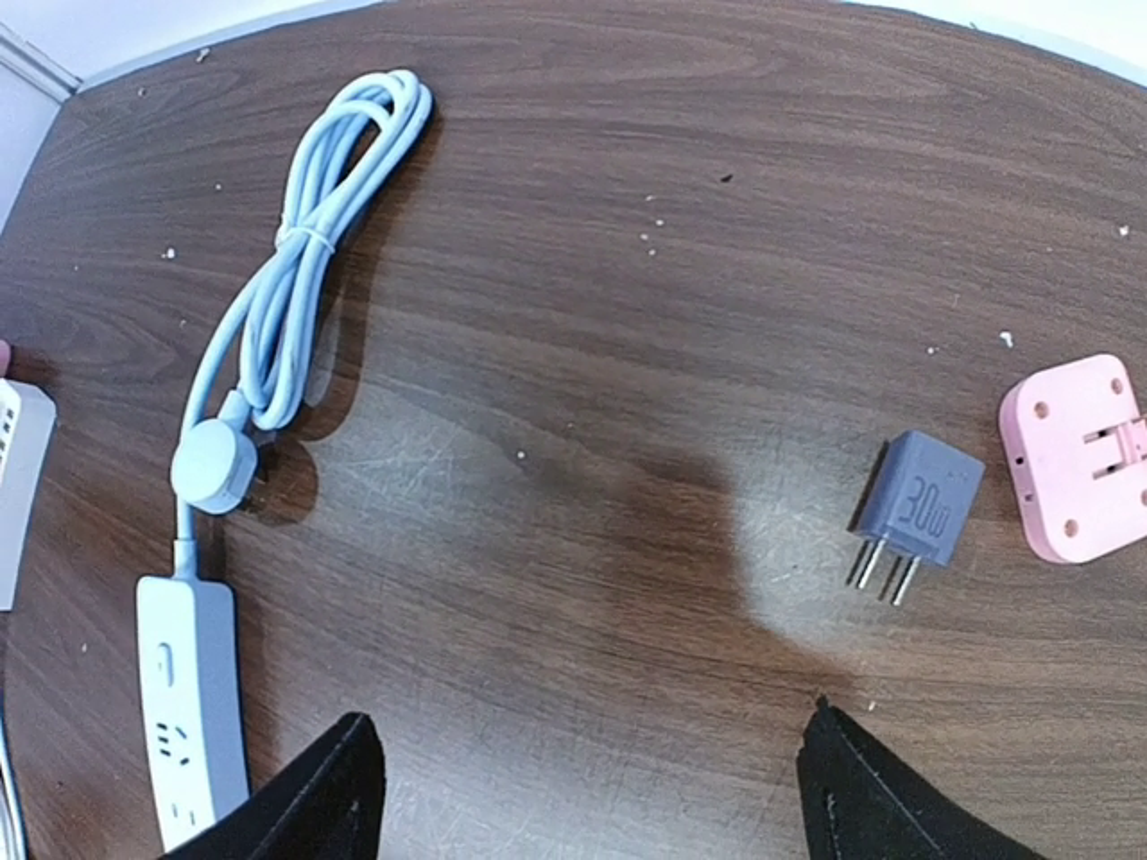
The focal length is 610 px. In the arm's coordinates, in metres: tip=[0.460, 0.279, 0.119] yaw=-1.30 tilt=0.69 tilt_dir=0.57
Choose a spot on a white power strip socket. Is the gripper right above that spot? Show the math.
White power strip socket: at (189, 658)
Where the gripper would land: (665, 662)
Error right in the image ~ -0.189 m
Error up in the image ~ -0.011 m
Image right, in the arm's axes = (cos(yaw), sin(yaw)) = (cos(-1.30), sin(-1.30)) = (0.267, -0.964)
Image up, in the arm's axes = (-sin(yaw), cos(yaw)) = (0.964, 0.267)
Move = error right * image right + error up * image up = -0.189 * (0.267, -0.964) + (-0.011) * (0.964, 0.267) = (-0.061, 0.179) m
Target = tip + move = (0.460, 0.279) + (-0.061, 0.179) = (0.399, 0.458) m
Distance to move = sqrt((-0.061)**2 + 0.179**2) = 0.189 m
Lined up (within 0.02 m)? 0.189 >= 0.02, so no
